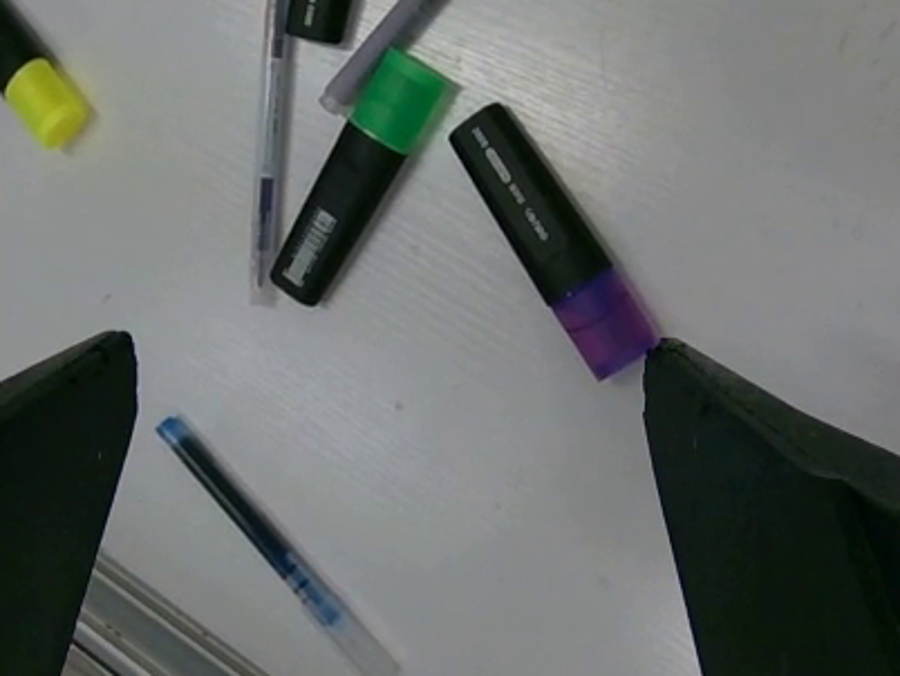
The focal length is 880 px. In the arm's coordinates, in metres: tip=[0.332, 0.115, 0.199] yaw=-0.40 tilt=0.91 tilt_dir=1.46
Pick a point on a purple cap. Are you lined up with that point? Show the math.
Purple cap: pixel (603, 316)
Where the gripper would land if lowered vertically: (576, 291)
Gap right in the picture ≈ 0.009 m
Gap up in the picture ≈ -0.008 m
Picture right, in the arm's axes = (cos(yaw), sin(yaw)) = (cos(-0.40), sin(-0.40)) = (0.921, -0.389)
Picture up, in the arm's axes = (-sin(yaw), cos(yaw)) = (0.389, 0.921)
Move = gap right × picture right + gap up × picture up = 0.009 × (0.921, -0.389) + (-0.008) × (0.389, 0.921) = (0.005, -0.011) m
Target = tip + move = (0.332, 0.115) + (0.005, -0.011) = (0.337, 0.104) m
Distance to move = √(0.005² + (-0.011)²) = 0.012 m
Lined up (within 0.02 m)? 0.012 < 0.02, so yes
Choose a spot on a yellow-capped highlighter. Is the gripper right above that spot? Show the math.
Yellow-capped highlighter: pixel (50, 104)
Where the gripper would land if lowered vertically: (576, 291)
Gap right in the picture ≈ -0.231 m
Gap up in the picture ≈ 0.077 m
Picture right, in the arm's axes = (cos(yaw), sin(yaw)) = (cos(-0.40), sin(-0.40)) = (0.921, -0.389)
Picture up, in the arm's axes = (-sin(yaw), cos(yaw)) = (0.389, 0.921)
Move = gap right × picture right + gap up × picture up = -0.231 × (0.921, -0.389) + 0.077 × (0.389, 0.921) = (-0.183, 0.161) m
Target = tip + move = (0.332, 0.115) + (-0.183, 0.161) = (0.149, 0.276) m
Distance to move = √((-0.183)² + 0.161²) = 0.244 m
Lined up (within 0.02 m)? 0.244 ≥ 0.02, so no
